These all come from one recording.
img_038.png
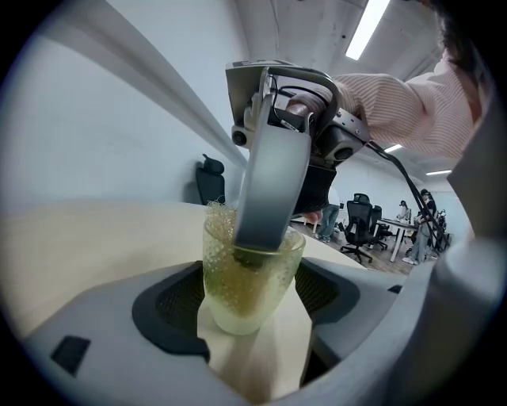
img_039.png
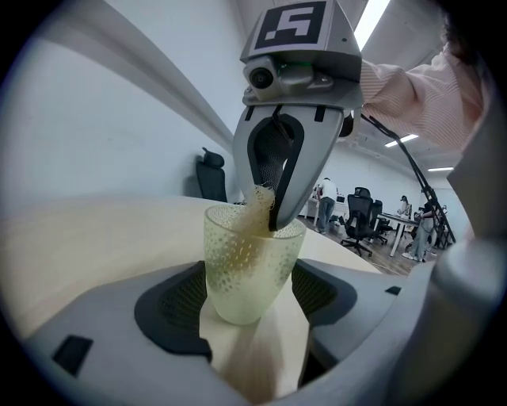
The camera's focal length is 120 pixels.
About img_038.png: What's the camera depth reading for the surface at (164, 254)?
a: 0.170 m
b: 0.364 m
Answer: a
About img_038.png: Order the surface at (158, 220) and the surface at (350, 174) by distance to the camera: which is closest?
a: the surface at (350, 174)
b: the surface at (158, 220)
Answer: b
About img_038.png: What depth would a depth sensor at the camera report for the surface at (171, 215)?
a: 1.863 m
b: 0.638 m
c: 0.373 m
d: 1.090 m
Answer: c
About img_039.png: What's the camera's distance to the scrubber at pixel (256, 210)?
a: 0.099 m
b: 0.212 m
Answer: a
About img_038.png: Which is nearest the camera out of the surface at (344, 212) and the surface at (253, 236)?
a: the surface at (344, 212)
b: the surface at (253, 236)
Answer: b
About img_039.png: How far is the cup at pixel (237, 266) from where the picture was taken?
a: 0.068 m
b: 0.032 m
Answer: a
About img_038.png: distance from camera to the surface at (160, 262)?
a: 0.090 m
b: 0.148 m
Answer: b
